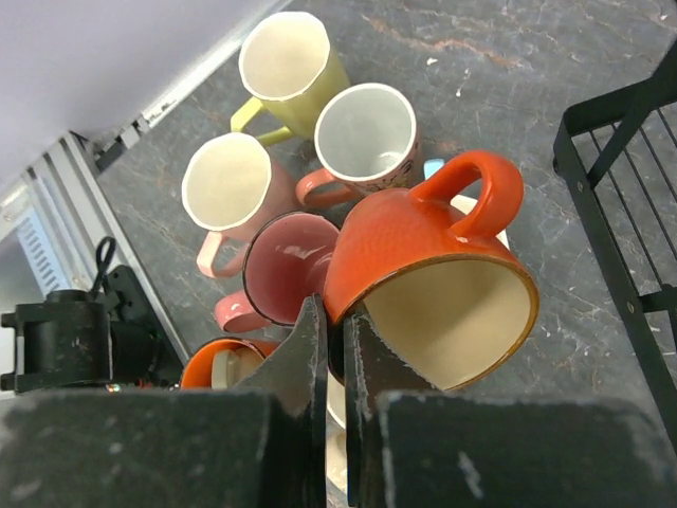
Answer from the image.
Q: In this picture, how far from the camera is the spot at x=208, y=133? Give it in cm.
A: about 53.0 cm
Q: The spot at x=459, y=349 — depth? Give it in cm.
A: about 15.8 cm
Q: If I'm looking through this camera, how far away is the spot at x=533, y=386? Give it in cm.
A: about 37.5 cm
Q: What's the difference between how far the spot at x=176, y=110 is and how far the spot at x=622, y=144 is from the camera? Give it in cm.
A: about 29.5 cm
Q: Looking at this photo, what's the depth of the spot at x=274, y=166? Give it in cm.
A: about 36.7 cm
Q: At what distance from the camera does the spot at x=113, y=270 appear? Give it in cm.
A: about 52.0 cm
